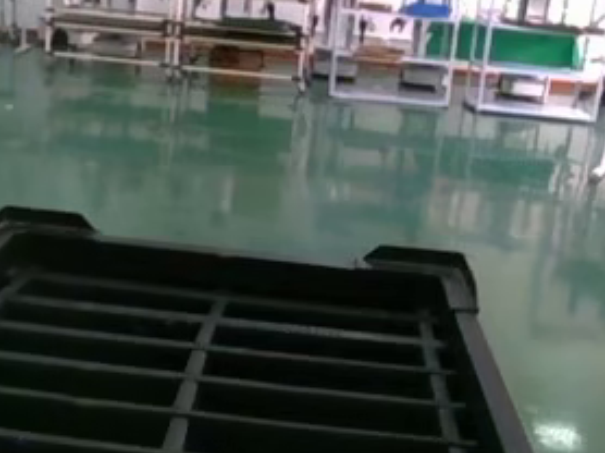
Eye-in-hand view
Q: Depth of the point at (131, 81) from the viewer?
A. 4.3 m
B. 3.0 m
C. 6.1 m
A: C.
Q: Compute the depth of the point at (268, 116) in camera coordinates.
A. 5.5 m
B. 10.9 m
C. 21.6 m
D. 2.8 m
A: A.
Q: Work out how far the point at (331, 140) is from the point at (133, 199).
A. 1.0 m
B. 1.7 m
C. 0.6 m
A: B.
